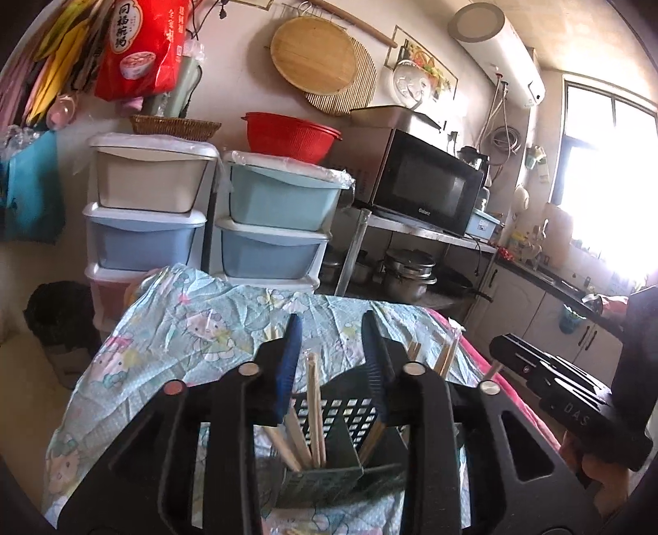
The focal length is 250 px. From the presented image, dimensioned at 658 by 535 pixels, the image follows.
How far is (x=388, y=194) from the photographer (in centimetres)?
74.6

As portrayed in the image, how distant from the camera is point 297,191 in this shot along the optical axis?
0.614 meters

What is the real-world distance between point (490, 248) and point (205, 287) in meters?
1.490

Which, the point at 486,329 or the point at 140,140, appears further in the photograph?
the point at 486,329

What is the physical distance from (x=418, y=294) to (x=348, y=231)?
43.6 centimetres

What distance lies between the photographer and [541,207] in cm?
144.2

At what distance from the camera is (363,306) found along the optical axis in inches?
25.20

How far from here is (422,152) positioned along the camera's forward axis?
71.2cm

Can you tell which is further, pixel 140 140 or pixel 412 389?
pixel 140 140

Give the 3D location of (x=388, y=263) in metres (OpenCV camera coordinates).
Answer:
(0.258, 0.006, 1.065)

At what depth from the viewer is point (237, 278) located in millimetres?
678

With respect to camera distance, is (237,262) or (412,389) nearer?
(412,389)

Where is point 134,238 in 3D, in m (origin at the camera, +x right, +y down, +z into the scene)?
(-0.461, -0.055, 0.474)

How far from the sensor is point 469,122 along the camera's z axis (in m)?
1.336

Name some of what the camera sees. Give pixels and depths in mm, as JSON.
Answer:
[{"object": "light blue cartoon-print cloth", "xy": [185, 329], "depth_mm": 370}, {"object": "dark green slotted utensil holder", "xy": [329, 473], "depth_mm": 142}]

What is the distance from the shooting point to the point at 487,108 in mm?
1368

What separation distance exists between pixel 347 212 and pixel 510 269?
122.6cm

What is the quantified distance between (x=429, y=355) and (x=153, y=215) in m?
0.703
